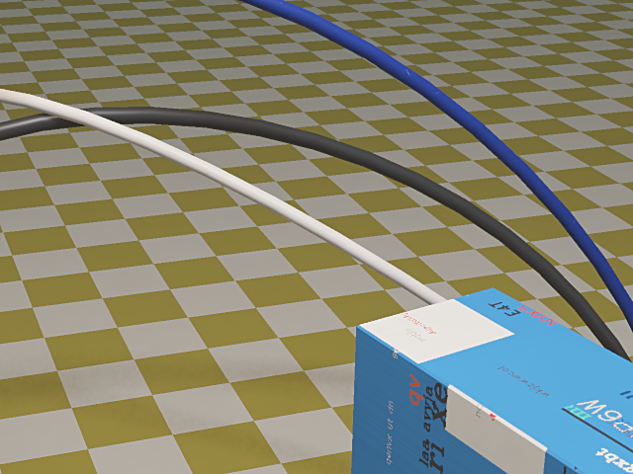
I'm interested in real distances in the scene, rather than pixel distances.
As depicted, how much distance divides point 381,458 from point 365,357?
0.121ft

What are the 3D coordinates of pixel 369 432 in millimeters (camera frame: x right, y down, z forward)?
(19, 70, 456)

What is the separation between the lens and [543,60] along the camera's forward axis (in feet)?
5.245

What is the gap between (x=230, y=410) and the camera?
77.9 centimetres

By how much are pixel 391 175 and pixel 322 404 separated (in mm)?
218

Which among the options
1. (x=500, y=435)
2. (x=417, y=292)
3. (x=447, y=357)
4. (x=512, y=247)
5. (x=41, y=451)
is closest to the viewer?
(x=500, y=435)

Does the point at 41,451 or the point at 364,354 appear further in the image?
the point at 41,451

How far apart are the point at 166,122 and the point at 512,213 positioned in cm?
57.3

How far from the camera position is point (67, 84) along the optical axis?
145.5cm

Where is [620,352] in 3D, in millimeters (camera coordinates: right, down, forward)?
(155, 59, 650)

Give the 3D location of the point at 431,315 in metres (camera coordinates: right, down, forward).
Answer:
(0.041, 0.028, 0.458)

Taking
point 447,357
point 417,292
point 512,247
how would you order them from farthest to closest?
point 512,247, point 417,292, point 447,357

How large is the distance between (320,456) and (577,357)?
326mm

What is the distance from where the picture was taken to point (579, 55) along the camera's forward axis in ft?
5.334

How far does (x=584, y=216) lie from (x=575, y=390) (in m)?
0.706

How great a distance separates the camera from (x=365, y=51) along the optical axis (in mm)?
532

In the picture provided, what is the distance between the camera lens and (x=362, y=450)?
0.463 metres

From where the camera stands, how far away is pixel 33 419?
765 millimetres

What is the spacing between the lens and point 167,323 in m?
0.889

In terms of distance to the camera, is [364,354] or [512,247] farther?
[512,247]

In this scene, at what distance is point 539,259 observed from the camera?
2.110 ft

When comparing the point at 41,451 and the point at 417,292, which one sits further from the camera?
the point at 41,451

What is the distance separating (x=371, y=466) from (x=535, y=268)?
217 mm
